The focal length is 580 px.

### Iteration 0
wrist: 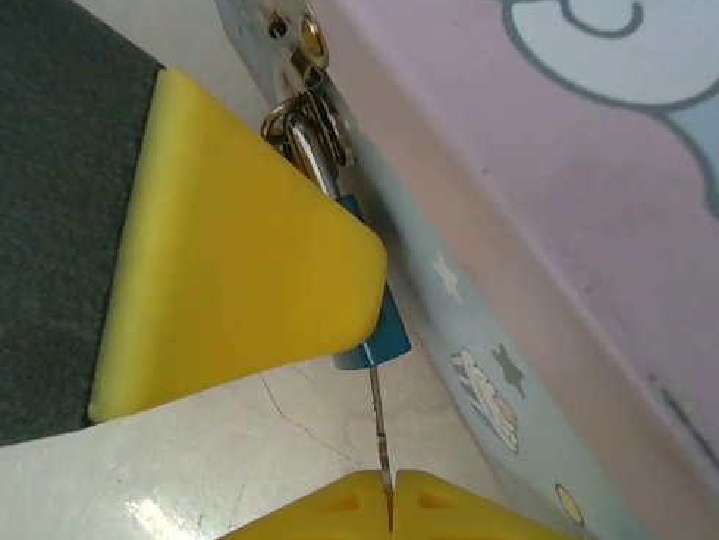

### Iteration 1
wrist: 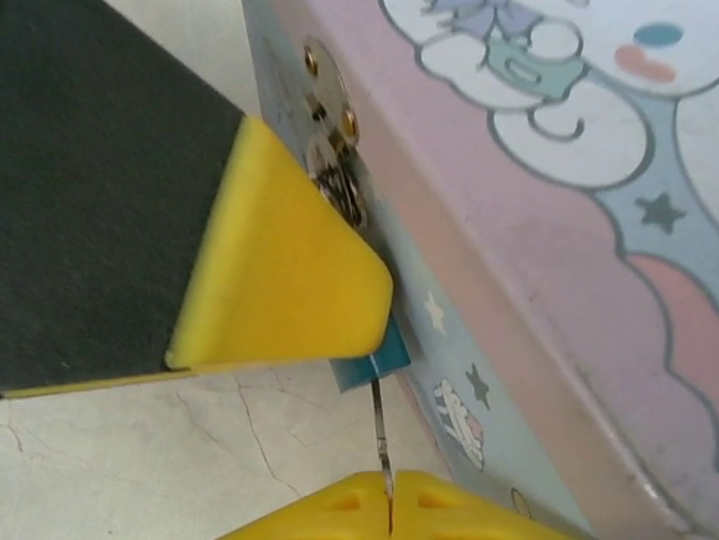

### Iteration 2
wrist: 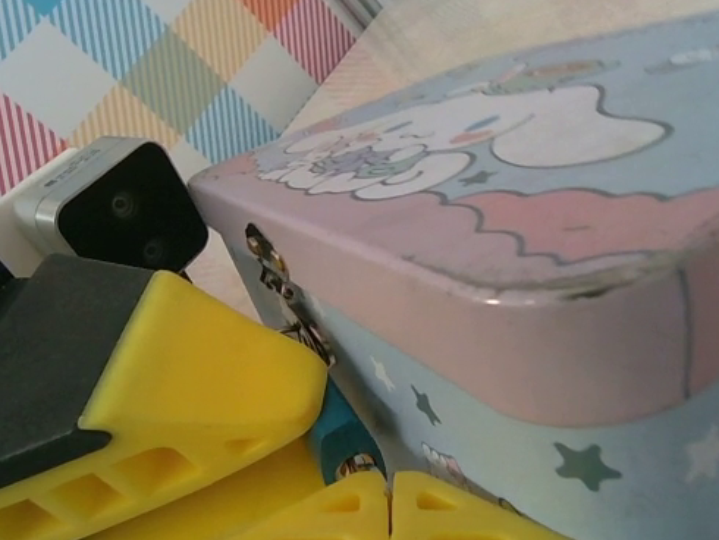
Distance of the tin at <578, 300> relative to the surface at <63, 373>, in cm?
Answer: 8.4 cm.
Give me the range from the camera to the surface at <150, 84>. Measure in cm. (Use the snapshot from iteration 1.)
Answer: 7.6 cm.
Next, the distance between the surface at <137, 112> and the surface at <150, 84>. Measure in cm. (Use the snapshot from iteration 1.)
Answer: 0.4 cm.
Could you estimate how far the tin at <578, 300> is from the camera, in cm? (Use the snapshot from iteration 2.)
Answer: 4.9 cm.
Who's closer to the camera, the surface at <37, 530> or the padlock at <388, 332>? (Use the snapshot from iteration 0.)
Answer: The padlock at <388, 332>.
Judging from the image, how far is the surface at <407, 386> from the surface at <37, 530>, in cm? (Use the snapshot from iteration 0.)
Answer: 11.4 cm.
